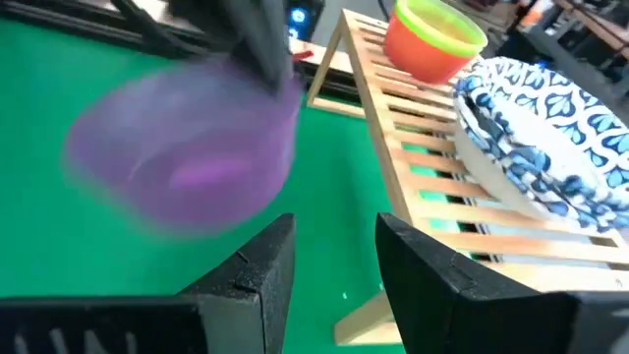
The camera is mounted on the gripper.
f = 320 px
Along where the gripper points, the separation between its tips and the patterned bowl at <543, 128> is 22.4 cm.
With respect to the fingers, the patterned bowl at <543, 128> is located on the right.
